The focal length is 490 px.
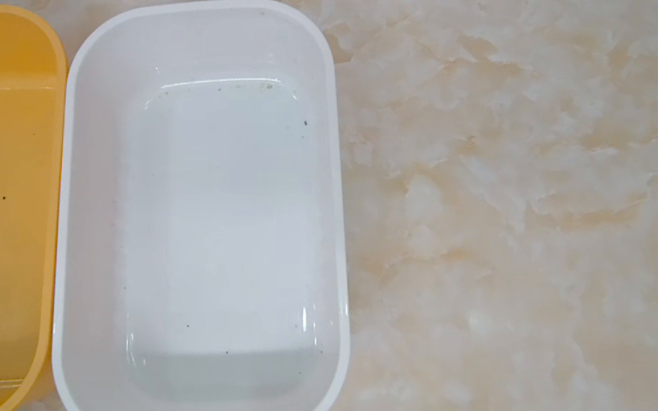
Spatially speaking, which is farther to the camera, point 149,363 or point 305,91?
point 305,91

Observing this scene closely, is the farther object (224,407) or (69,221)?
(224,407)

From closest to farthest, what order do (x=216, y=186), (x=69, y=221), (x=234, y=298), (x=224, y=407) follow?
(x=69, y=221) < (x=224, y=407) < (x=234, y=298) < (x=216, y=186)

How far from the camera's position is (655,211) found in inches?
13.96

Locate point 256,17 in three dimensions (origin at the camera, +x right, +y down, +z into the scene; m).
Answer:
(-0.048, -0.108, 0.320)

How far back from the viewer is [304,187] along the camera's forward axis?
0.35 m

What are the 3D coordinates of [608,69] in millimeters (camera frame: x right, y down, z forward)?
(197, -87, 384)

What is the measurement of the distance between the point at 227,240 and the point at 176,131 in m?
0.09

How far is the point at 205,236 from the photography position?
0.34 meters

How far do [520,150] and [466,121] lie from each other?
0.04 meters

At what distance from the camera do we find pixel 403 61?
1.250ft

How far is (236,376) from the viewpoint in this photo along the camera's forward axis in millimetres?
308

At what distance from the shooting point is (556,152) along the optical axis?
365 mm

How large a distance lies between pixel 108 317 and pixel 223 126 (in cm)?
14.8

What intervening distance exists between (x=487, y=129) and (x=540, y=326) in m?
0.13

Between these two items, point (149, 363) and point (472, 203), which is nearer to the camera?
point (149, 363)

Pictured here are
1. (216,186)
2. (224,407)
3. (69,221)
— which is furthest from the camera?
(216,186)

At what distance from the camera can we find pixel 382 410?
1.013 ft

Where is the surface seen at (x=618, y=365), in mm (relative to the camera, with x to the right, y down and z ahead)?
(183, 97, 324)

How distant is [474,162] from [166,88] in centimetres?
22.7

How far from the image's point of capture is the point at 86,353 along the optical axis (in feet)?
0.89

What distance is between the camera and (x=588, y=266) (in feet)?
1.12

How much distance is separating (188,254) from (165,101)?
10.9cm
